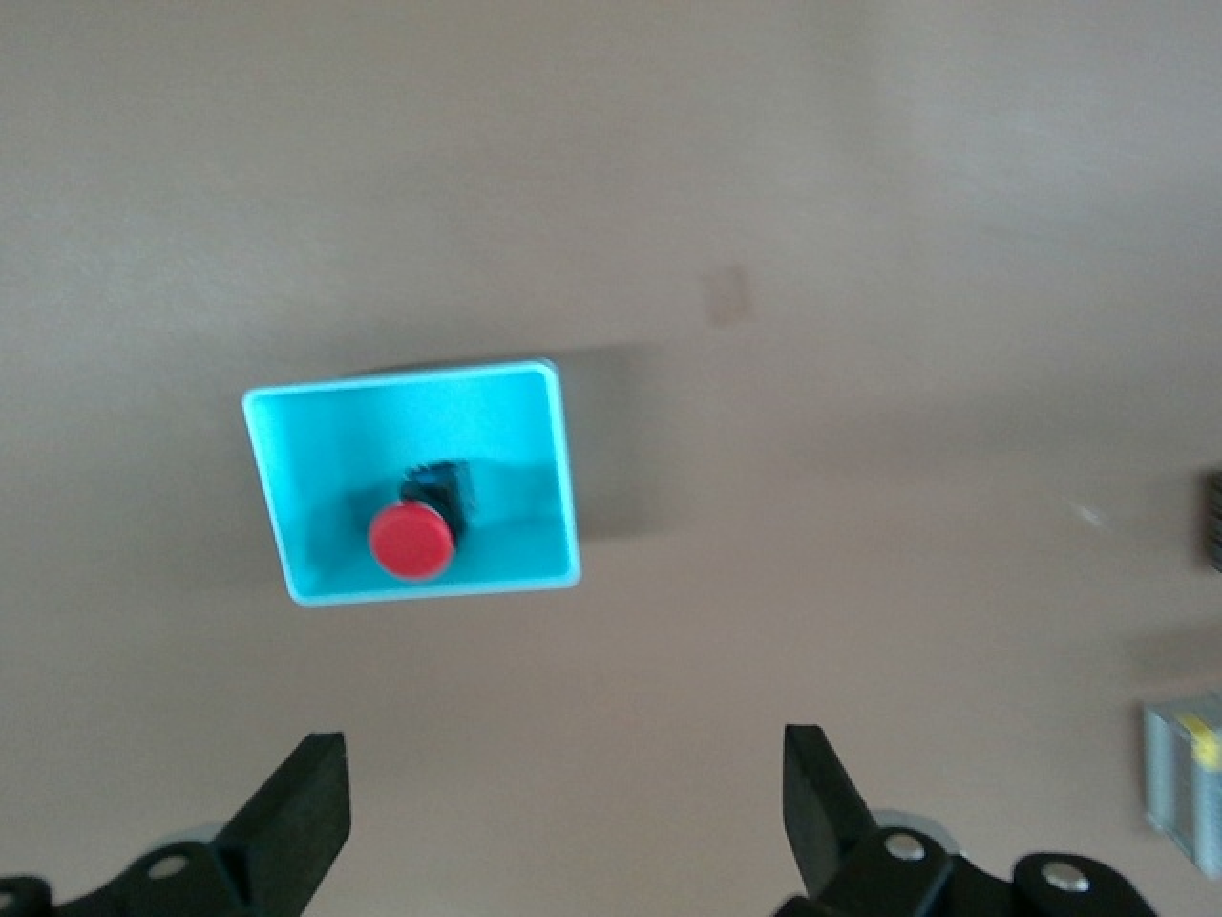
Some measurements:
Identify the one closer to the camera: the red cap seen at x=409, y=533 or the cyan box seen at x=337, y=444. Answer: the red cap
